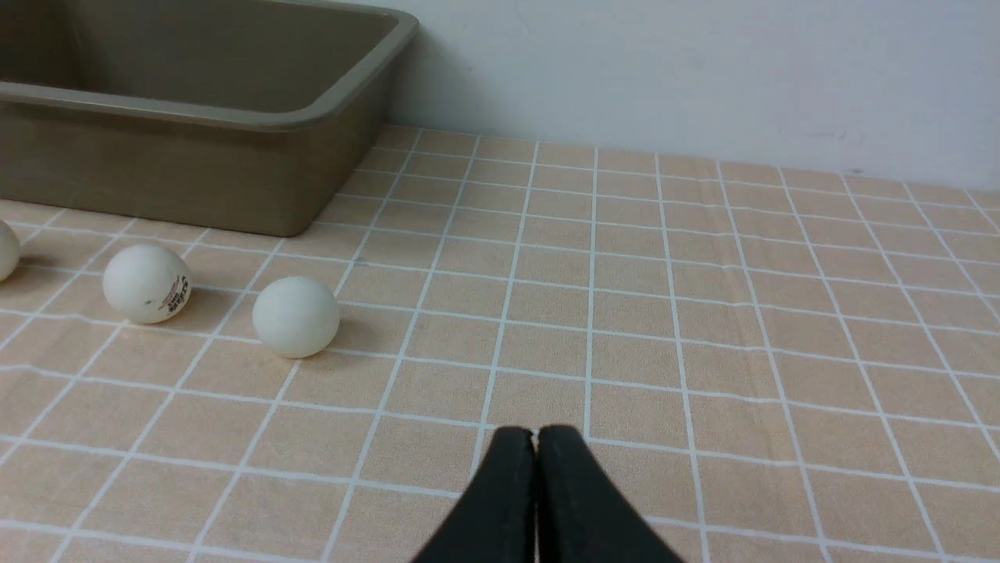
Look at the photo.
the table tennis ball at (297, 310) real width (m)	0.039
